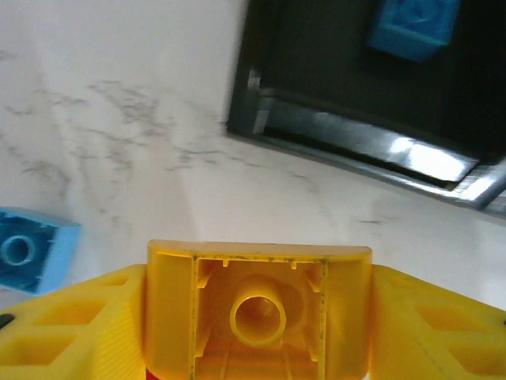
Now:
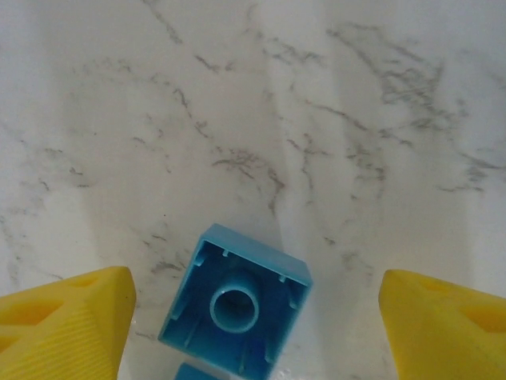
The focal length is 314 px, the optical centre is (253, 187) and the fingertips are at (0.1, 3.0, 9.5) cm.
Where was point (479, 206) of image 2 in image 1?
[190, 177]
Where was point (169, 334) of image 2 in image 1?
out of view
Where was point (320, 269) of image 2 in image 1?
[98, 229]
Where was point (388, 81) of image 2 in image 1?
[126, 110]
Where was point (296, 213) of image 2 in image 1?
[78, 196]
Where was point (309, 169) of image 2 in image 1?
[84, 167]
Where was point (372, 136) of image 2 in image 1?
[121, 143]
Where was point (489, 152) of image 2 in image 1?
[191, 144]
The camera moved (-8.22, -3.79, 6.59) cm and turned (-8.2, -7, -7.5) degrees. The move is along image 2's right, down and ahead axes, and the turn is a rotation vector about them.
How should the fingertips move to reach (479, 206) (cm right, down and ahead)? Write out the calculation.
In image 1: (190, 177)
Lens distortion: small
Corrected for the turn = (190, 177) rotated by (8.2, 7, 7.5) degrees = (233, 126)
Disparity in x = 233 - 479 = -246 px
Pixels from centre = 233 - 253 = -20 px
Depth = (focal length · move right - pixels from centre · move ahead) / disparity = (314 · (-8.22) - (-20) · 6.59) / (-246) = (-2581.08 - (-131.8)) / (-246) = -2449.28 / (-246) = 10.0 cm
Right of the camera = (x - centre x) · depth / focal length = (479 - 253) · 10.0 / 314 = 7.2 cm
Down from the camera = (y - centre y) · depth / focal length = (206 - 187) · 10.0 / 314 = 0.6 cm
From the fingertips = (right, down, depth) - fingertips = (7.2, 0.6, 10.0) - (0.1, 3.0, 9.5) = (7.1, -2.4, 0.5) cm
Between the fingers? no
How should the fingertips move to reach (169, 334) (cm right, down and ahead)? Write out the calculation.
In image 1: out of view, so can't triangulate
Estimated depth ≈ 8.5 cm
Right of the camera = (x - centre x) · depth / focal length = (169 - 253) · 8.5 / 314 = -2.3 cm
Down from the camera = (y - centre y) · depth / focal length = (334 - 187) · 8.5 / 314 = 4.0 cm
From the fingertips = (right, down, depth) - fingertips = (-2.3, 4.0, 8.5) - (0.1, 3.0, 9.5) = (-2.4, 1.0, -1.0) cm
Between the fingers? maybe
